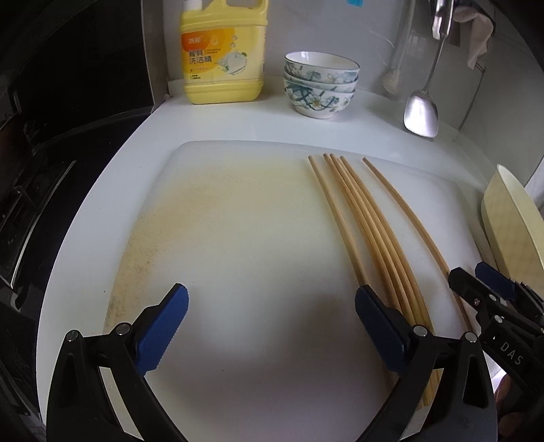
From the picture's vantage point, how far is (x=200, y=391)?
8.2 cm

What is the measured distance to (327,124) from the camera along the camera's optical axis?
284mm

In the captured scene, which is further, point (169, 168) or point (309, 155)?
point (309, 155)

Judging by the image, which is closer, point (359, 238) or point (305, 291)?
point (305, 291)

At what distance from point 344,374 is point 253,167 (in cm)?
17.8

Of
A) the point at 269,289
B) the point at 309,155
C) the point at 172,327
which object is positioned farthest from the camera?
the point at 309,155

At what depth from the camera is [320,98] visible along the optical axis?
24.7cm

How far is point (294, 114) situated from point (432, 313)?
1.041 feet

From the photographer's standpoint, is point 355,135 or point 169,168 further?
point 355,135

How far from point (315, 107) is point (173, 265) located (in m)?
0.28

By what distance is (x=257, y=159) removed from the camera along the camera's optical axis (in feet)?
0.64

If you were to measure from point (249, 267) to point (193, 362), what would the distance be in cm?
7.0

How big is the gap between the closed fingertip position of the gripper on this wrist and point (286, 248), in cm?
2.5

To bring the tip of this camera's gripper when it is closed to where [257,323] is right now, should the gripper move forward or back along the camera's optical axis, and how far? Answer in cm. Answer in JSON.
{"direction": "back", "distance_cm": 2.1}

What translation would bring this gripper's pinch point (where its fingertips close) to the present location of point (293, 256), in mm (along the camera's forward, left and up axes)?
(6, -14, 15)

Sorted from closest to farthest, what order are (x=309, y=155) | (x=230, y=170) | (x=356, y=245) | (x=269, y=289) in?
1. (x=269, y=289)
2. (x=356, y=245)
3. (x=230, y=170)
4. (x=309, y=155)

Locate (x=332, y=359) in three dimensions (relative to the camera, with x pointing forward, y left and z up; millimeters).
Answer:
(98, -35, -76)

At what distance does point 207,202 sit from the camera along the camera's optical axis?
0.521ft

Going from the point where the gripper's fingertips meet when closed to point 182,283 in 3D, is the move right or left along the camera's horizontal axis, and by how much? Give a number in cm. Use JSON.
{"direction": "left", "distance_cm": 5.6}

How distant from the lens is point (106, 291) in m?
0.12

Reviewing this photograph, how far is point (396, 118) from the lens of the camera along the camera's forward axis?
363 mm

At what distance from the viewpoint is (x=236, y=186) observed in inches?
6.74

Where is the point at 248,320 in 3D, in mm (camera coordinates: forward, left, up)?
(110, 14, -53)

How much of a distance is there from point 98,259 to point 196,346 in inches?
4.70

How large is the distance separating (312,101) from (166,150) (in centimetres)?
21.0

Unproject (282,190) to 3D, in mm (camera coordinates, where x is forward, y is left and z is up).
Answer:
(171, -9, 30)

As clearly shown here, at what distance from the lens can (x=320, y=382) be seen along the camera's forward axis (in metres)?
0.09
